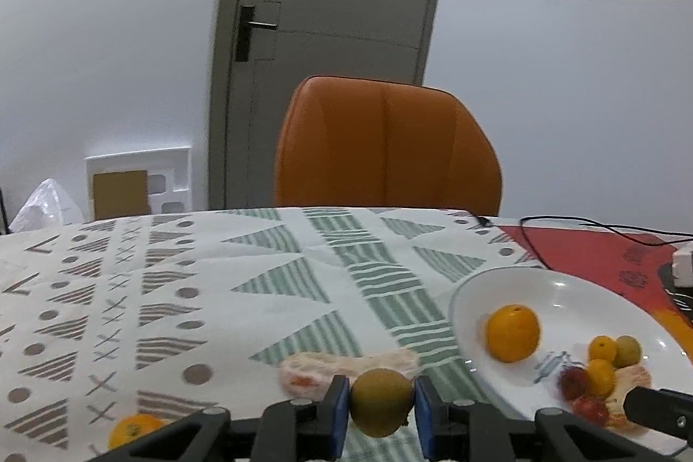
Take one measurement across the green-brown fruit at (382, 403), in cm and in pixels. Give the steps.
Real size: about 2.5 cm
Opposite edges: (382, 368), (382, 437)
Apparent size = 437 - 368 = 69 px
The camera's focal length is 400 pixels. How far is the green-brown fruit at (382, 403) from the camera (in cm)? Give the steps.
Distance from the camera = focal length * real size / apparent size = 400 * 2.5 / 69 = 14.5 cm
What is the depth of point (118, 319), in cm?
24.8
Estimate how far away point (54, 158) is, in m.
1.150
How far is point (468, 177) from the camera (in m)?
0.796
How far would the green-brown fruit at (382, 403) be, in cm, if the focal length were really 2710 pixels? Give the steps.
Distance from the camera = focal length * real size / apparent size = 2710 * 2.5 / 69 = 98.2 cm
